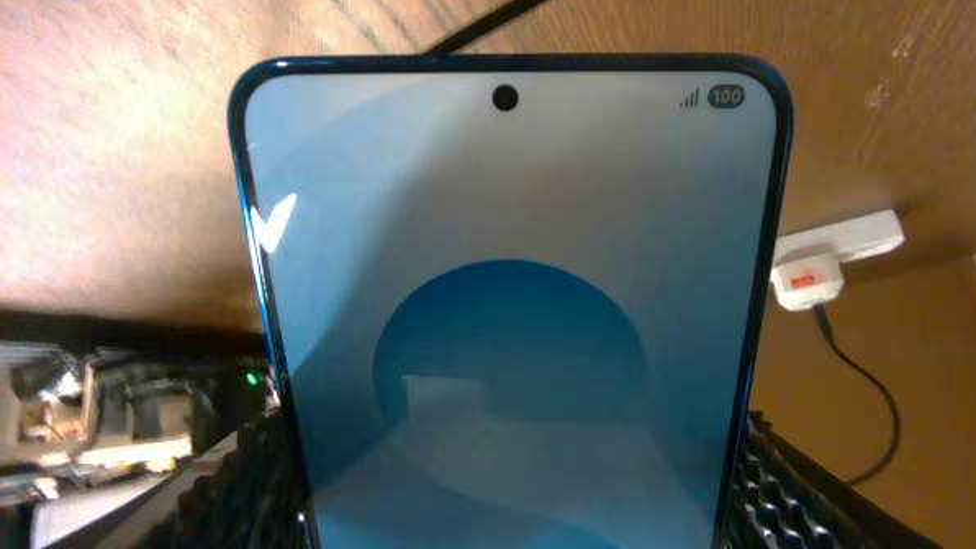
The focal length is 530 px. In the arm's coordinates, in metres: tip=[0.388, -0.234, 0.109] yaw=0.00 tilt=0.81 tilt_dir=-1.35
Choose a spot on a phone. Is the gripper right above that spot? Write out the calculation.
Phone: at (511, 207)
Going straight down, the gripper lands at: (519, 443)
Error right in the picture ≈ 0.006 m
Error up in the picture ≈ 0.032 m
Picture right, in the arm's axes = (cos(yaw), sin(yaw)) = (cos(0.00), sin(0.00)) = (1.000, 0.000)
Picture up, in the arm's axes = (-sin(yaw), cos(yaw)) = (0.000, 1.000)
Move = error right · picture right + error up · picture up = 0.006 · (1.000, 0.000) + 0.032 · (0.000, 1.000) = (0.006, 0.032) m
Target = tip + move = (0.388, -0.234) + (0.006, 0.032) = (0.394, -0.202) m
Length of the move = √(0.006² + 0.032²) = 0.033 m
Lined up (within 0.02 m)? 0.033 ≥ 0.02, so no
